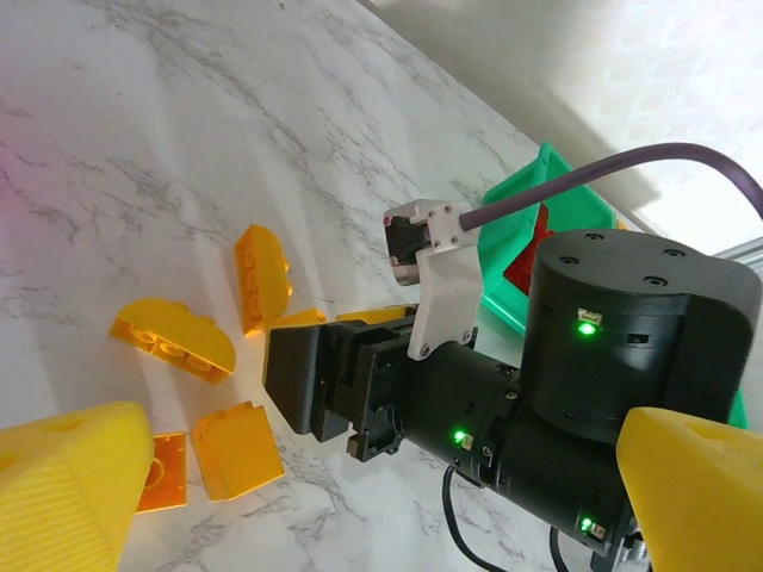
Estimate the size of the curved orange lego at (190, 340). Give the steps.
Actual size ≈ 6.1 cm
Endpoints: (123, 308), (234, 362)
Apparent size = √((234 - 123)² + (362 - 308)²) = 123 px
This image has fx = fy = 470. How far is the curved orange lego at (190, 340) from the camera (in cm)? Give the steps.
Depth = focal length × actual size / apparent size = 470 × 6.1 / 123 = 23.3 cm
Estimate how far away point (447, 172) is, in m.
0.484
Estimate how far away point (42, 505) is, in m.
0.065
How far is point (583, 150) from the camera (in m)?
0.663
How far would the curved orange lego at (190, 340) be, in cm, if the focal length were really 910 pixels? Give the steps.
Depth = focal length × actual size / apparent size = 910 × 6.1 / 123 = 45.1 cm
